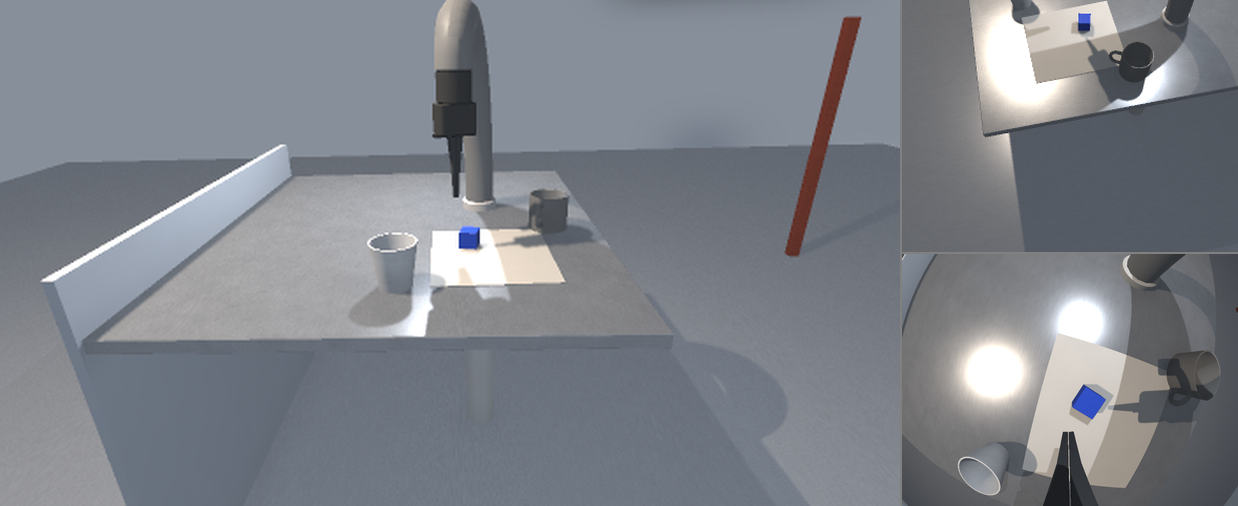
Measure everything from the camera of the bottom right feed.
distance from camera to the spot at (1107, 459)? Answer: ~28.1 cm
Report the depth value at the cup at pixel (980, 472). Answer: ~23.6 cm
Which is closest to the camera between the spot at (944, 462) and the cube at pixel (1088, 402)? Answer: the cube at pixel (1088, 402)
camera to the mug at pixel (1185, 376) distance pls Answer: ~20.9 cm
Give me the range from the camera to the spot at (1157, 280). Answer: ~23.5 cm
